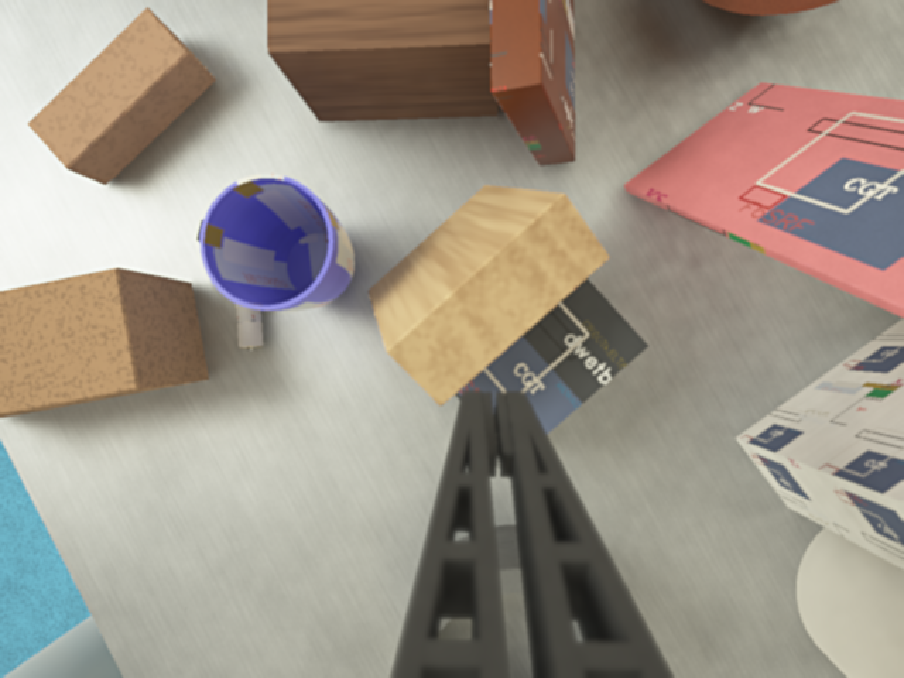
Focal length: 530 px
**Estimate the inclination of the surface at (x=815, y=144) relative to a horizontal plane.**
about 52 degrees

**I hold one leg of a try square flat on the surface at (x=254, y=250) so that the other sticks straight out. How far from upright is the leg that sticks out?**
about 82 degrees

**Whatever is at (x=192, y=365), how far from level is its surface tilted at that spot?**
about 90 degrees

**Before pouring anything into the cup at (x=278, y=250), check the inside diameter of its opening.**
about 45 mm

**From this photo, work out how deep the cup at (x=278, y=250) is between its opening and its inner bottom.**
about 60 mm

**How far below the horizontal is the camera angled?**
about 87 degrees

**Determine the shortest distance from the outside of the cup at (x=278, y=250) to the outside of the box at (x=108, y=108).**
about 77 mm

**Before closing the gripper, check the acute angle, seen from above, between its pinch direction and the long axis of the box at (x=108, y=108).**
about 44 degrees

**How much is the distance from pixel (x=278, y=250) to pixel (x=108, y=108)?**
about 93 mm

